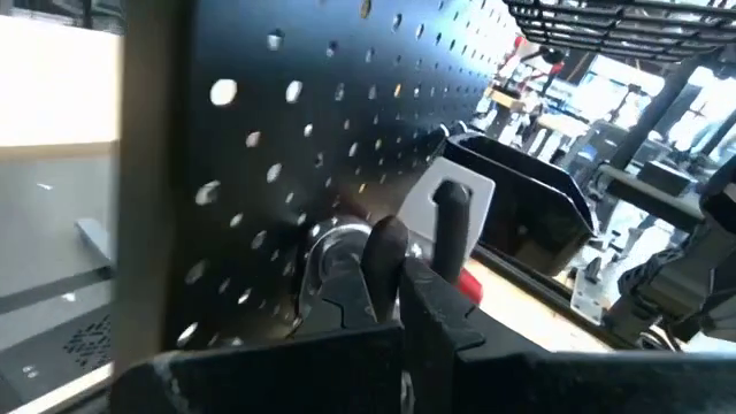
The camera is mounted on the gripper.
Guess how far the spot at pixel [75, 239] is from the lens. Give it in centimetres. 136.2 centimetres.
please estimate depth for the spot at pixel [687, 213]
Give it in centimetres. 92.6 centimetres.
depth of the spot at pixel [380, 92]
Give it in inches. 5.7 inches.
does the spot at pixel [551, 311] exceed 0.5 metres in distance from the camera Yes.
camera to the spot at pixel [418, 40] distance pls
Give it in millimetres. 154 millimetres.
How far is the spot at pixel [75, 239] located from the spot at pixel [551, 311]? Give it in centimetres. 158.1 centimetres.
